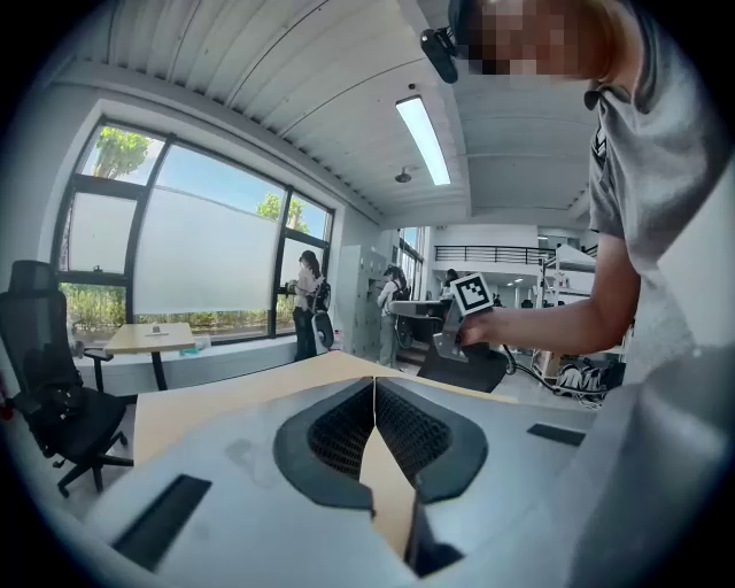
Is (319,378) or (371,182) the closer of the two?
(319,378)

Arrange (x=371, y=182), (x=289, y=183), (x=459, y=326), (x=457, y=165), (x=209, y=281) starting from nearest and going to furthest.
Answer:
1. (x=459, y=326)
2. (x=209, y=281)
3. (x=457, y=165)
4. (x=289, y=183)
5. (x=371, y=182)

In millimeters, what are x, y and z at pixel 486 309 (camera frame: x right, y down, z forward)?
(214, 26, 293)

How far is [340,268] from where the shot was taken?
279.4 cm

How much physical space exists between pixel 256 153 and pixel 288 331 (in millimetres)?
2410

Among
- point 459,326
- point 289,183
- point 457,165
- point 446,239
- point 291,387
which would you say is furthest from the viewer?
point 446,239

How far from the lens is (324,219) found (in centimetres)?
293.8

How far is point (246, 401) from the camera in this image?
440mm

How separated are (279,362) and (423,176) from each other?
3.270 m

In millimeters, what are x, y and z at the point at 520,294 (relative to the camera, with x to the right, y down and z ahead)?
(4458, -28, 4314)

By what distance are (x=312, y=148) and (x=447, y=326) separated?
258.4cm

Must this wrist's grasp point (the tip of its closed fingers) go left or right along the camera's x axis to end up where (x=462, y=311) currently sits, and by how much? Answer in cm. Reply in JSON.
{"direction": "right", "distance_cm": 15.0}

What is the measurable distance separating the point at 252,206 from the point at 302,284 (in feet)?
4.082

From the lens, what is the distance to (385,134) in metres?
1.536

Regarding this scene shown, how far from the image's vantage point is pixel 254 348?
180.2 centimetres

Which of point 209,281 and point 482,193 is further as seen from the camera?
point 482,193

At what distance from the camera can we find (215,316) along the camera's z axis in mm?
1657

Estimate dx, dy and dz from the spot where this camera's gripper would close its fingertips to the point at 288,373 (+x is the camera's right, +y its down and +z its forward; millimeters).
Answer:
(-361, 284, 571)

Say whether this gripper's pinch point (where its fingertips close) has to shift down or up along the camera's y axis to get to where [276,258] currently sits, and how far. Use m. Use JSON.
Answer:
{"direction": "up", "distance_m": 0.552}

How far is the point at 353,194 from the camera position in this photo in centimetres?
283.3

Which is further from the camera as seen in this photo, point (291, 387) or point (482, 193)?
point (482, 193)

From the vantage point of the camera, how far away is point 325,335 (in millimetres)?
2083

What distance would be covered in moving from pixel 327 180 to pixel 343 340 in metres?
2.463

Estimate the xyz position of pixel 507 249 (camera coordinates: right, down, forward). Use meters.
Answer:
(3.794, -1.279, 4.117)

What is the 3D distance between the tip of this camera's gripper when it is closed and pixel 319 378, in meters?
0.706

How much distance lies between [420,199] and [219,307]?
346.5 cm

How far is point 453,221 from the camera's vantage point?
2.993 metres
